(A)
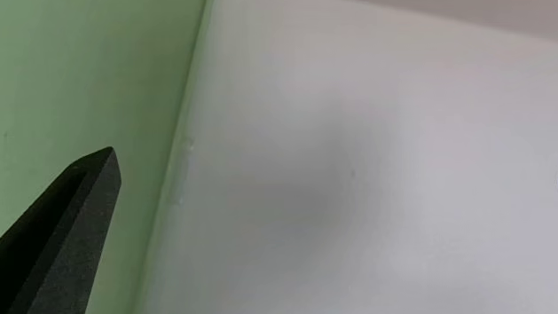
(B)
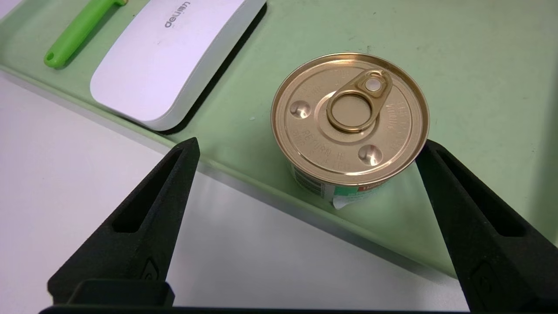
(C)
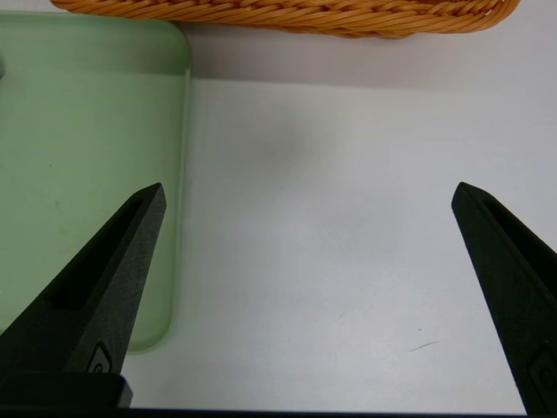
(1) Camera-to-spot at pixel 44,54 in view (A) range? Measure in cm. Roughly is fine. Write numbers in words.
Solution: twenty-seven centimetres
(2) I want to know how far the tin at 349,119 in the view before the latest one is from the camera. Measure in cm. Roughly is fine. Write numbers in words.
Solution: eleven centimetres
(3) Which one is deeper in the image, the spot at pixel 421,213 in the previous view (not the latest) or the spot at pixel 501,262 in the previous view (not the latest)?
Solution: the spot at pixel 421,213 in the previous view (not the latest)
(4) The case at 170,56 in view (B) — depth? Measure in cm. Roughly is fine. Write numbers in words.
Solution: fifteen centimetres
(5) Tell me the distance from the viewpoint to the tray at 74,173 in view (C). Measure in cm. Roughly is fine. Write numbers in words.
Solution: thirty-one centimetres
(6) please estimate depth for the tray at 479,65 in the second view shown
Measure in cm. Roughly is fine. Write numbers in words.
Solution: sixteen centimetres
